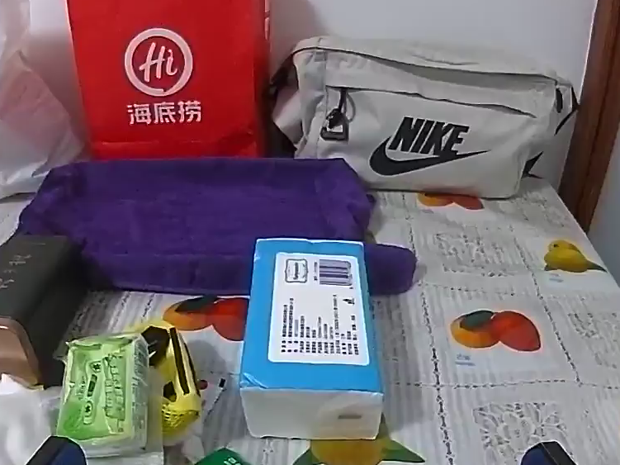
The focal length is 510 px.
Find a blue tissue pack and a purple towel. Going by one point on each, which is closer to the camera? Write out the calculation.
Blue tissue pack: pixel (309, 370), depth: about 31.0 cm
Purple towel: pixel (153, 225), depth: about 53.6 cm
Compare the depths: 31.0 < 53.6
Closer to the camera: blue tissue pack
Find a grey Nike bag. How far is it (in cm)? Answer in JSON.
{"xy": [418, 116], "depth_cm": 55.3}
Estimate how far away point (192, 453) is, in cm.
31.1
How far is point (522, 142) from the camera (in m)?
0.567
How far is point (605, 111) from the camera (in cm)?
63.4
